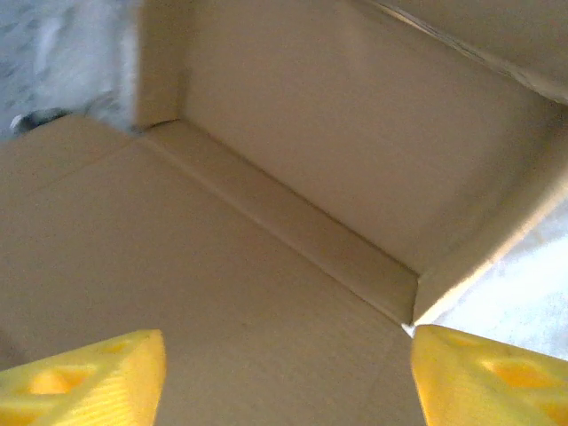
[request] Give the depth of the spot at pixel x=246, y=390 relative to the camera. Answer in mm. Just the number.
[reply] 197
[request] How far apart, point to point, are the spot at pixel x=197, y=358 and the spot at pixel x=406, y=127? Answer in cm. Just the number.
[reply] 20.2
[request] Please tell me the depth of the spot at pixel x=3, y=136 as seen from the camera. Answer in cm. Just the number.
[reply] 51.5
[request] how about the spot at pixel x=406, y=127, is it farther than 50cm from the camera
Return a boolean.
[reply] false
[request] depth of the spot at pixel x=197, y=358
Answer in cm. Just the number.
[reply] 20.2
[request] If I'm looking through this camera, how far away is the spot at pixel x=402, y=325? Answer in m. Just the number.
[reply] 0.246
